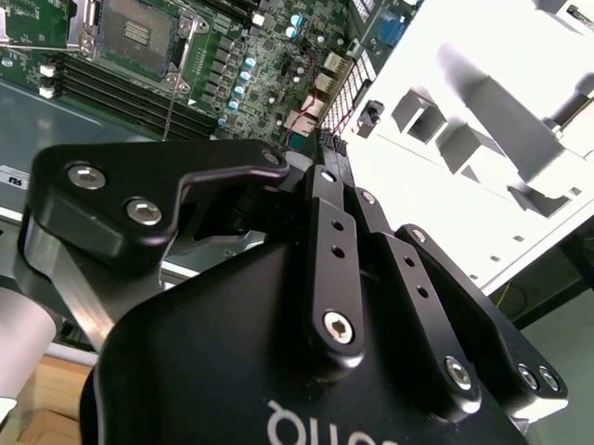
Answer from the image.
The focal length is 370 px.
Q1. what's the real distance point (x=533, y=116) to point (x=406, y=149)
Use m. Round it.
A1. approx. 0.13 m

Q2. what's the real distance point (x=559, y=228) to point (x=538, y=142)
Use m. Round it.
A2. approx. 0.26 m

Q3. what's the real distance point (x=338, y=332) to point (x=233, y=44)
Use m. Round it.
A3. approx. 0.29 m

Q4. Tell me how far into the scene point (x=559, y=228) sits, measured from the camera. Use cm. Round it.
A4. approx. 44 cm

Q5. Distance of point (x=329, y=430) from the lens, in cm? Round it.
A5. approx. 6 cm

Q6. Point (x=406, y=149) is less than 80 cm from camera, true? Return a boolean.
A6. true

